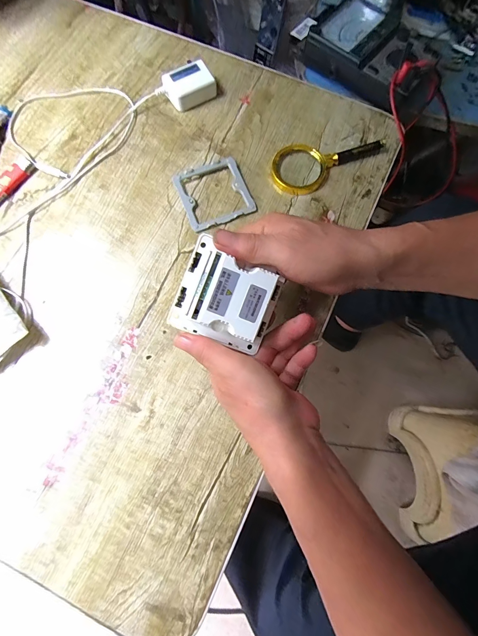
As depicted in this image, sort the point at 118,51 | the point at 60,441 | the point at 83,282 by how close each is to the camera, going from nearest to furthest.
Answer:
the point at 60,441, the point at 83,282, the point at 118,51

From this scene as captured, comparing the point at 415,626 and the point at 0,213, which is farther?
the point at 0,213

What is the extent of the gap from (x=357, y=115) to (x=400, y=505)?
807mm

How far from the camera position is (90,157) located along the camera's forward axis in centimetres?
41.8

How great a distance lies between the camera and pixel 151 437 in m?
0.33

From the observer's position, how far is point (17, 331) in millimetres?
335

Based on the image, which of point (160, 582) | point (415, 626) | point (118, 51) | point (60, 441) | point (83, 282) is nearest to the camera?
point (415, 626)

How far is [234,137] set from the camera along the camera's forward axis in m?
0.43

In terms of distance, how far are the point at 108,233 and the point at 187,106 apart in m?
0.21

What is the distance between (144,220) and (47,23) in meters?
0.39

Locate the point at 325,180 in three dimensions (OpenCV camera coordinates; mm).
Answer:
(113, -181, 412)

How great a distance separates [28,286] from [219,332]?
24.9 cm

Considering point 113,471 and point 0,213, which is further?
point 0,213

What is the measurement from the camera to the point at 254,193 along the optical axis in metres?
0.40

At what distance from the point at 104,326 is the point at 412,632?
360 millimetres

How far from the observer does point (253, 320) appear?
0.27 meters

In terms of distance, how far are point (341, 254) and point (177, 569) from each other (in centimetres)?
32.2

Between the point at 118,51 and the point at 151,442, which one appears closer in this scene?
the point at 151,442

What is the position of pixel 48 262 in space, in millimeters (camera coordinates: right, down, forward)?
(-227, -67, 383)

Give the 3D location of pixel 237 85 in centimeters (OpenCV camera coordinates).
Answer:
(-0.2, -33.8, 45.5)

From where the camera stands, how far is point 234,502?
31.7 centimetres

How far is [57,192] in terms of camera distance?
15.95 inches

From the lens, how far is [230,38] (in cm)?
66.9
